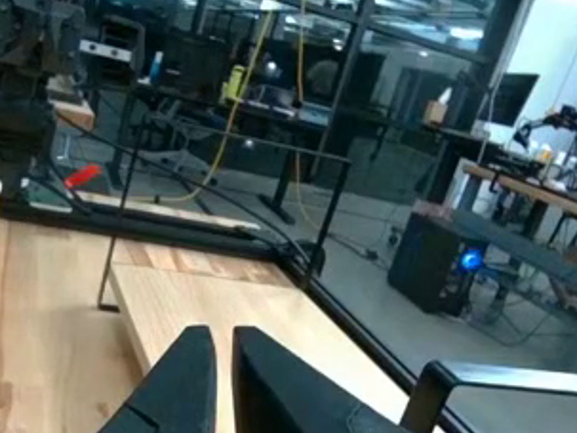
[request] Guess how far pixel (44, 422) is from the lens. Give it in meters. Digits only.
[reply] 0.363
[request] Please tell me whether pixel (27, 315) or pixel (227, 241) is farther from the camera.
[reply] pixel (227, 241)
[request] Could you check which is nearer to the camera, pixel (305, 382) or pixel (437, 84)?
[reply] pixel (305, 382)
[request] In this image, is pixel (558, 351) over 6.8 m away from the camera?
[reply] Nope.
